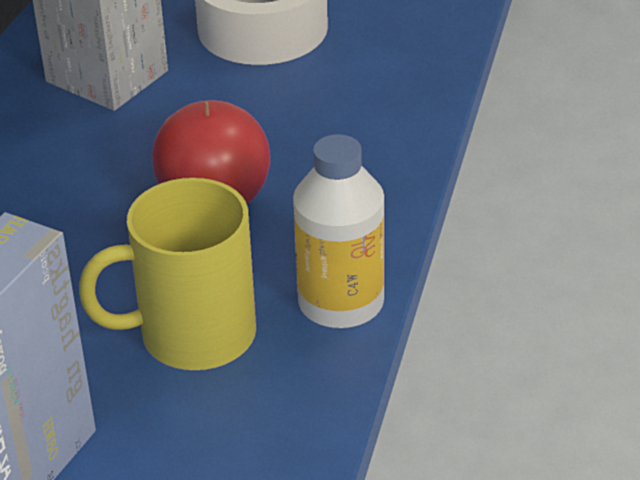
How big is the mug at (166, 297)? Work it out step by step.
True span ≈ 11.8 cm
Edges: (159, 185), (171, 365)
Apparent span = √((171 − 159)² + (365 − 185)²) = 180 px
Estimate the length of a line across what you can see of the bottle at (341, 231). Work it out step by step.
True span ≈ 5.7 cm
Edges: (295, 231), (383, 231)
Apparent span = 383 − 295 = 88 px
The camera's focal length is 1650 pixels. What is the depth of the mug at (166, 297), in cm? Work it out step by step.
Depth = focal length × true span / apparent span = 1650 × 11.8 / 180 = 108.2 cm
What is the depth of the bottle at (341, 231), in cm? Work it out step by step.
Depth = focal length × true span / apparent span = 1650 × 5.7 / 88 = 106.9 cm
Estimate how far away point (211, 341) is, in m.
1.059
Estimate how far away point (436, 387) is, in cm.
221.9
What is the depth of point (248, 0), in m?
1.402
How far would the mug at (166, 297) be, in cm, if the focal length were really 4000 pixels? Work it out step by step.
Depth = focal length × true span / apparent span = 4000 × 11.8 / 180 = 262.2 cm
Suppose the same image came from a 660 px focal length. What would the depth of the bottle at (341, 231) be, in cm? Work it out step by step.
Depth = focal length × true span / apparent span = 660 × 5.7 / 88 = 42.8 cm
